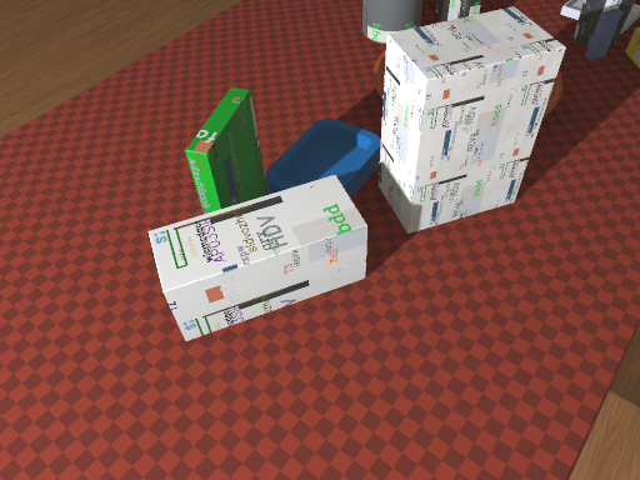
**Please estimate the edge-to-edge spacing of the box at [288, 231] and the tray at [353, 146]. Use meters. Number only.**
0.013

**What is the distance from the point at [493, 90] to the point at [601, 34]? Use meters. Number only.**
0.333

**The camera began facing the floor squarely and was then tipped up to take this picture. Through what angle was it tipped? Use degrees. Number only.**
41

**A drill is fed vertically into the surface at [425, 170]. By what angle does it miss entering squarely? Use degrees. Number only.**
90

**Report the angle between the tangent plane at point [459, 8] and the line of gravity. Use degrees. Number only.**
0

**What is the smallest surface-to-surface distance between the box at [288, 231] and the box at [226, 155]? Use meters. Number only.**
0.007

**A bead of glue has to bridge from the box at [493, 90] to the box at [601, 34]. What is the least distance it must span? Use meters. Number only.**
0.238

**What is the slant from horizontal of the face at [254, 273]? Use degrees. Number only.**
90

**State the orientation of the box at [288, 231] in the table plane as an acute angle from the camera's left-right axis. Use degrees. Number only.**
22

